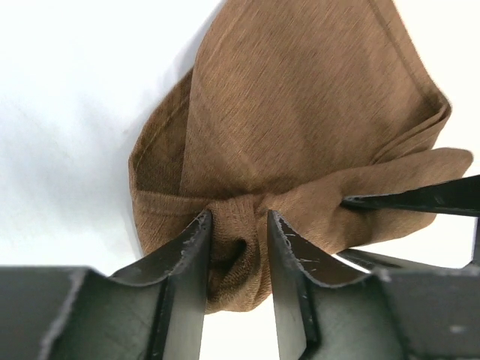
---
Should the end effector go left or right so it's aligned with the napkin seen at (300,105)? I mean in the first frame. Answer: right
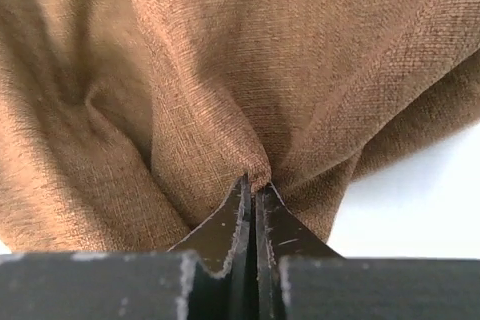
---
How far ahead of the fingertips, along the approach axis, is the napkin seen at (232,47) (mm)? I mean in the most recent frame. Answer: 38 millimeters
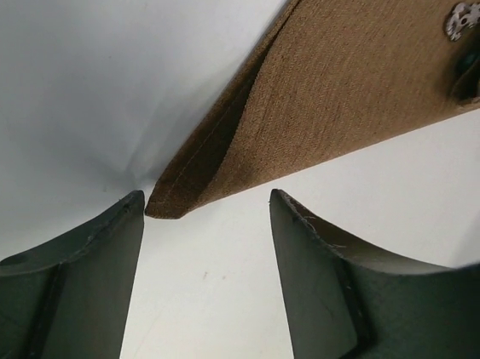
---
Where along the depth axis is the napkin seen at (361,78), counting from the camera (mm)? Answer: 204 millimeters
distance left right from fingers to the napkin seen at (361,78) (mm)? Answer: right: 95 millimeters
